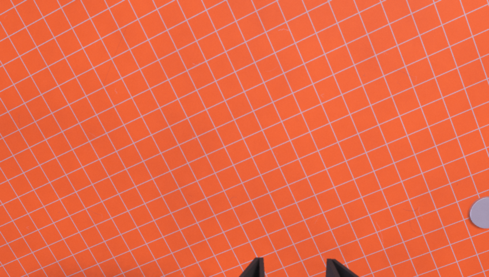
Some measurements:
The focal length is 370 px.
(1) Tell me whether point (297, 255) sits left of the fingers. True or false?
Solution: False.
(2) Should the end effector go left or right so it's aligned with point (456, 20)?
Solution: Right.
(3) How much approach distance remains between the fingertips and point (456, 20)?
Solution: 3.3 in.
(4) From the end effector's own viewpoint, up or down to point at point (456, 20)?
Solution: Up.
